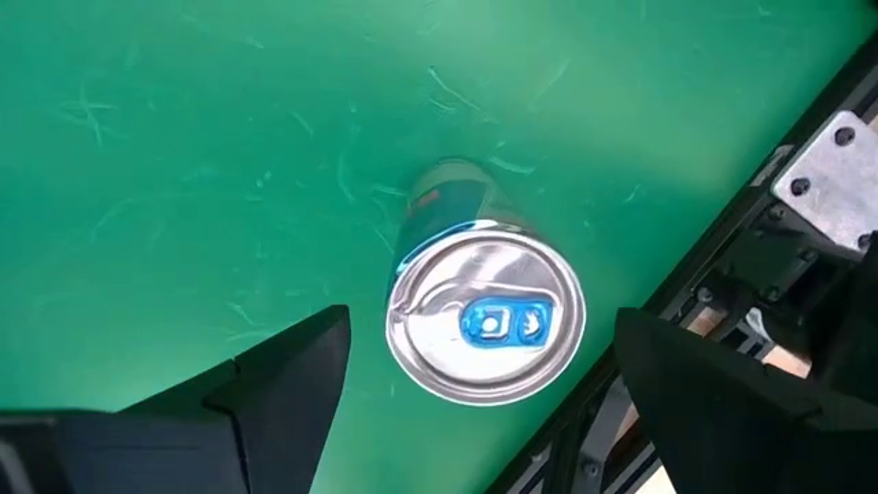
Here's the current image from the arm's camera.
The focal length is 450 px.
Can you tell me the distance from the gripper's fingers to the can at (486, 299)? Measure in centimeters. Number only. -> 2.5
